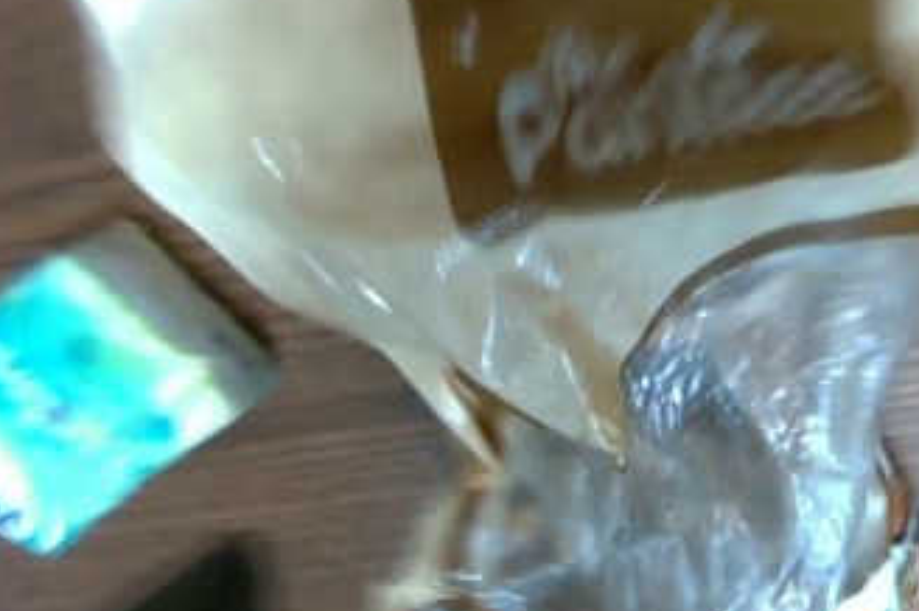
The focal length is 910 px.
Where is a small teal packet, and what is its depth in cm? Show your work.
Pixel: (102, 368)
Opposite edges: (0, 291), (143, 481)
Apparent span = √((143 − 0)² + (481 − 291)²) = 238 px
Real span ≈ 5.2 cm
Depth = focal length × real span ÷ apparent span = 910 × 5.2 ÷ 238 = 19.9 cm
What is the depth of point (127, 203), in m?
0.206
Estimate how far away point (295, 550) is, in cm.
24.8
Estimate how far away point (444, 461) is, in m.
0.231
